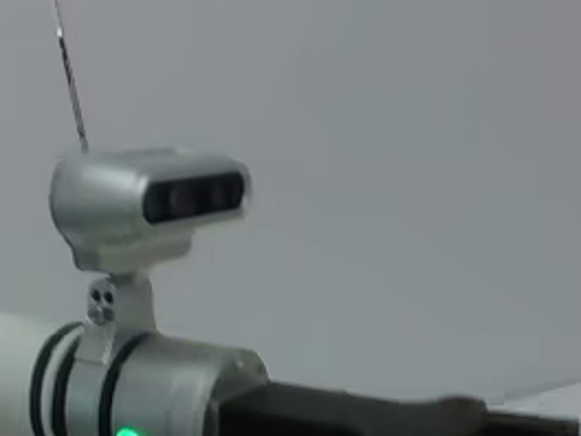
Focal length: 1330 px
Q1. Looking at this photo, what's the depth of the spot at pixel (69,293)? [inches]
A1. Approx. 34.8 in

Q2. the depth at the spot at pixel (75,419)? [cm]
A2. Approx. 54.9 cm

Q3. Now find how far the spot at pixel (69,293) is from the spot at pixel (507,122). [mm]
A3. Approx. 330 mm

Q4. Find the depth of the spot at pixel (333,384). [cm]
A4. Approx. 93.6 cm

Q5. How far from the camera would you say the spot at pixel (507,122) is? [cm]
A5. Approx. 95.1 cm

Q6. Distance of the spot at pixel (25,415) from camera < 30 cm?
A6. Nope

